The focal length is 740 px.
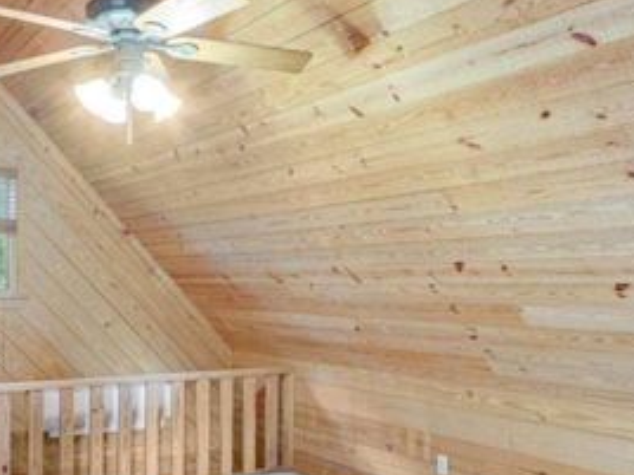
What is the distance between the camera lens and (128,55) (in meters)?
2.24

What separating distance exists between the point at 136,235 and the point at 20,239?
0.84 metres

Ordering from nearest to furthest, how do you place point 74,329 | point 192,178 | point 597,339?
point 597,339, point 192,178, point 74,329

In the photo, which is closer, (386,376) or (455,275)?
(455,275)

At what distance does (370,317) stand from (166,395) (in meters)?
2.33

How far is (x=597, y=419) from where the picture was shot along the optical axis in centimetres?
363

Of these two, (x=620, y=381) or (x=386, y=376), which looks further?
(x=386, y=376)

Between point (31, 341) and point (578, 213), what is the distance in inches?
150

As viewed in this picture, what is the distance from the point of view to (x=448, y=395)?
433cm

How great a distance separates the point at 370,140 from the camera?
10.1 ft

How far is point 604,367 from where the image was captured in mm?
3414

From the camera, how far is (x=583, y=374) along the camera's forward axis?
355 centimetres

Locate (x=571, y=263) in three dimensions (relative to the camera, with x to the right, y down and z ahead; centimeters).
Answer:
(97, 10, 301)

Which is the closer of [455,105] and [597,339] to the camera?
[455,105]

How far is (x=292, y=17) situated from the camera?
2.74 m

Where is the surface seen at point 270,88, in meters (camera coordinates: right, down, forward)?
(-0.21, -0.63, 3.14)

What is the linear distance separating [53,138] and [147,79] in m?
3.07

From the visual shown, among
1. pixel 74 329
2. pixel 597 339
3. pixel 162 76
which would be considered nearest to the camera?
pixel 162 76

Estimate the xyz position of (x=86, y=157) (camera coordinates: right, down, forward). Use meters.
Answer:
(-1.58, -0.55, 4.92)

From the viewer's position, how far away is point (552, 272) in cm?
313

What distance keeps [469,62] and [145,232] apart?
11.0ft

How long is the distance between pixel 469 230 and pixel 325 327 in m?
1.79

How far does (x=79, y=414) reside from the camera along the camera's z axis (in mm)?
5228
